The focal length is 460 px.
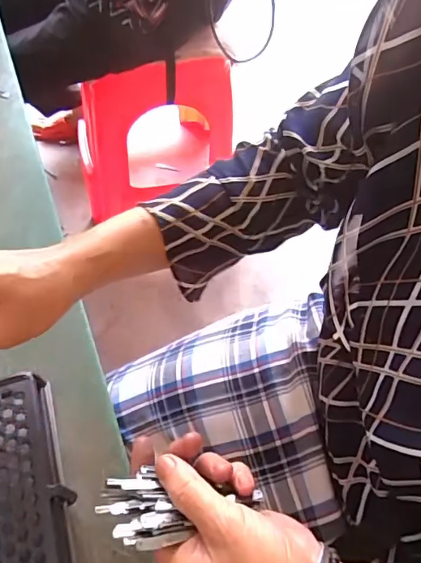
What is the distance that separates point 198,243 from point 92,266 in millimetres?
87

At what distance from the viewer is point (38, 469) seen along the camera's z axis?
1.063 ft

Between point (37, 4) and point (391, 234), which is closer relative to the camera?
point (391, 234)

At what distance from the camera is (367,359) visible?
13.50 inches

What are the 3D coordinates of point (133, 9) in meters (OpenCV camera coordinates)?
(-0.131, -0.466, 0.757)

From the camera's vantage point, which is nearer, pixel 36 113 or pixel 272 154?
pixel 272 154

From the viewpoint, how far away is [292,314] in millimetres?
492

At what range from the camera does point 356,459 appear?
0.385 meters

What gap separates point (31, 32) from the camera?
0.796m

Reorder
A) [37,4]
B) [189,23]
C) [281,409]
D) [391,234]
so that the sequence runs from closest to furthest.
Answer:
[391,234] → [281,409] → [189,23] → [37,4]

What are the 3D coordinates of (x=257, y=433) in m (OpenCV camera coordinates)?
(0.045, 0.141, 0.444)

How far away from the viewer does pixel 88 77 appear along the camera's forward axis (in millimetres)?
864

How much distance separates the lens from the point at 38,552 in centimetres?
30.6

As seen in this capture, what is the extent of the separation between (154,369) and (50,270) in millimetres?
236

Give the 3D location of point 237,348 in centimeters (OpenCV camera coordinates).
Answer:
(2.8, 6.8, 48.3)

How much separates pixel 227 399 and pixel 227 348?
5.3 centimetres

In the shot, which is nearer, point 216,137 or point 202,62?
point 202,62

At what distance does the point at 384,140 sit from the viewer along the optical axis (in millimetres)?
297

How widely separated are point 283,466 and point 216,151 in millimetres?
890

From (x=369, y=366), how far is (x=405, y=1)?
0.233 metres

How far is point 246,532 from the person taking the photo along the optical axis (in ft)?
0.865

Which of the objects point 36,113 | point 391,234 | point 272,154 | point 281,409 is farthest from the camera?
point 36,113

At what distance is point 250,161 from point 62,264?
6.77 inches
